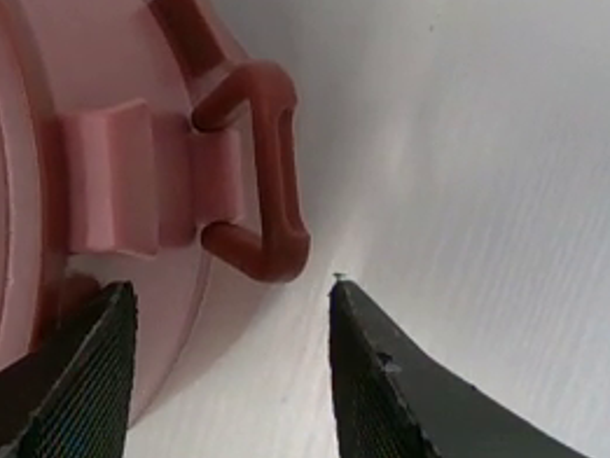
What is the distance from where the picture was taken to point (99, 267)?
5.45 inches

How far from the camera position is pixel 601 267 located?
26.8 cm

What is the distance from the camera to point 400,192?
0.279 metres

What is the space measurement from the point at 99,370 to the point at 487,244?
0.175 meters

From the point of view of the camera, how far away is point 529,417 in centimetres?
27.5

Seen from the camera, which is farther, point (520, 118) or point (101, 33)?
point (520, 118)

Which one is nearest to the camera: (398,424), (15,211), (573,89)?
(398,424)

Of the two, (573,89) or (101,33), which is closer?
(101,33)

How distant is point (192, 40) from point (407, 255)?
0.396 feet

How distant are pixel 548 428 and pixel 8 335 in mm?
191

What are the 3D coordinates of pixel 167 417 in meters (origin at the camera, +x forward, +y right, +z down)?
(0.301, -0.045, 0.061)

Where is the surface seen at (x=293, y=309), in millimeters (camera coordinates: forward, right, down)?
(289, -4, 25)

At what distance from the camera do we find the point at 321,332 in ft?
0.943

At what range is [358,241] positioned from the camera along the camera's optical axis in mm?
283

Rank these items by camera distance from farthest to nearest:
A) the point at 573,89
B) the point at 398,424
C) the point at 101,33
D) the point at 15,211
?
the point at 573,89 > the point at 101,33 > the point at 15,211 > the point at 398,424

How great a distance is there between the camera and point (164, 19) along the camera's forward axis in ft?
0.600

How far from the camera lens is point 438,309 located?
0.279 meters

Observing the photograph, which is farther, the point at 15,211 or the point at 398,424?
the point at 15,211

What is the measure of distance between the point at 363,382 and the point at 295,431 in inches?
7.04

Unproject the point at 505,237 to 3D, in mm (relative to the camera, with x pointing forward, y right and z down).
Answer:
(273, 58, 2)

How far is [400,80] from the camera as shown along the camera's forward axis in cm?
27.7

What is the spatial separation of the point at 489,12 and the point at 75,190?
17.6cm

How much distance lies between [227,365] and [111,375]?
0.171 m
